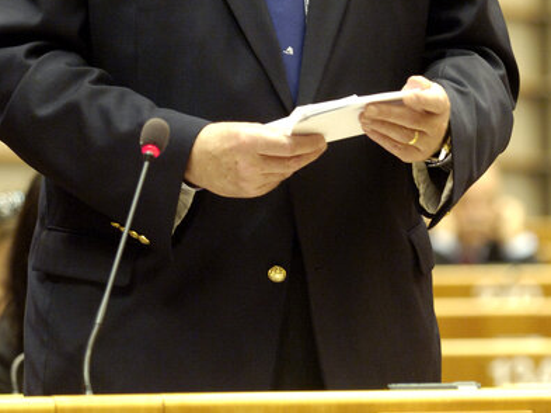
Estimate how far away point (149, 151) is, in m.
3.793
